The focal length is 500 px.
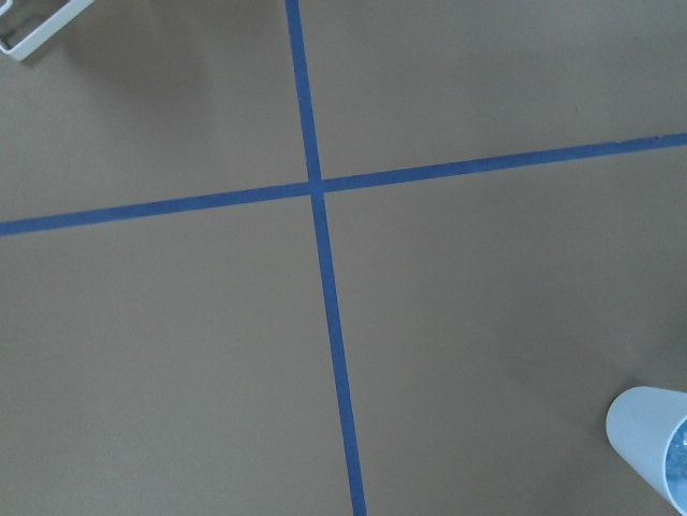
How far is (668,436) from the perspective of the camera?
30.7 cm

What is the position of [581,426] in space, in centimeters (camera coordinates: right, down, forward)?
(18.3, 12.7, 38.4)

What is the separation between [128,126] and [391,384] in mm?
274

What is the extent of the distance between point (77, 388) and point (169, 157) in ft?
0.605

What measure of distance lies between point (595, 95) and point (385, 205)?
0.181 metres

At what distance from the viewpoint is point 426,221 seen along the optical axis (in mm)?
377

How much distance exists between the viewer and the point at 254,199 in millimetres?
372

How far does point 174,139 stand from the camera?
36.8 centimetres

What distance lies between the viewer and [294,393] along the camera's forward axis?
1.234 feet

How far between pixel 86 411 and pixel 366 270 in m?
0.233

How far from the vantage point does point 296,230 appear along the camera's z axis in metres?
0.373

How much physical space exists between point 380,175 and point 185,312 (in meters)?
0.178

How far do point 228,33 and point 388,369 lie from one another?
276mm

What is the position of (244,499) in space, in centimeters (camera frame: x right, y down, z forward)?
(-7.5, 18.0, 37.6)

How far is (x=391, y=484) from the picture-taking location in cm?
38.0

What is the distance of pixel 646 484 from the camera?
38.7cm

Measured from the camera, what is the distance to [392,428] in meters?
0.379

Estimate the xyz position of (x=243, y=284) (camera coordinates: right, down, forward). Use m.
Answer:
(-0.075, 0.017, 0.373)
